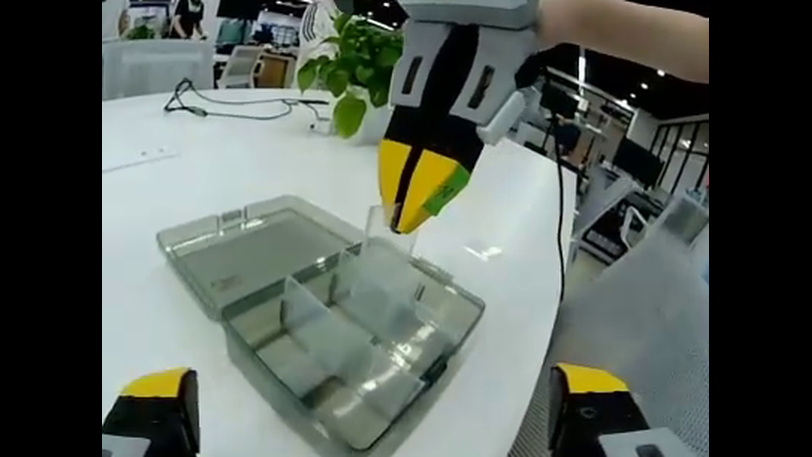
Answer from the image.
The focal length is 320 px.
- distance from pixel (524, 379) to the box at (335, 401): 16cm
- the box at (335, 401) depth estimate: 18cm
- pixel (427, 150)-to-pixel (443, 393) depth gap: 5cm
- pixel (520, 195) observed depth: 74cm
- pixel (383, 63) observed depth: 59cm
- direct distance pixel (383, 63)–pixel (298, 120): 29cm
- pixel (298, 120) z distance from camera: 74cm
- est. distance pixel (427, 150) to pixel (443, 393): 17cm
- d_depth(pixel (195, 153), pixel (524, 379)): 18cm
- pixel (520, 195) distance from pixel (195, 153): 70cm
